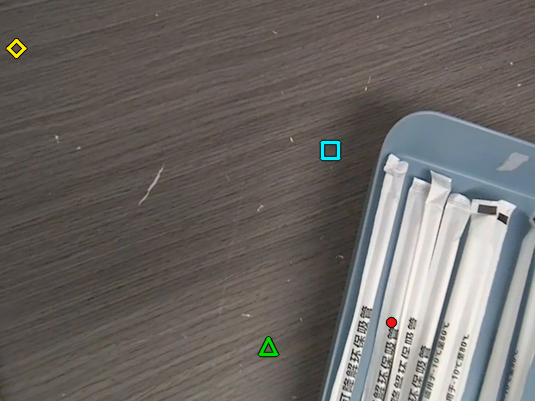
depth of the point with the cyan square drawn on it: 23.2 cm
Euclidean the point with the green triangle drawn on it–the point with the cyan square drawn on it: 11.0 cm
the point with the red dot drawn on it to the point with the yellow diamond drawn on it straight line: 25.0 cm
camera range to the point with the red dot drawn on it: 20.5 cm
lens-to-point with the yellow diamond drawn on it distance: 23.3 cm
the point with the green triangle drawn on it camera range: 20.8 cm
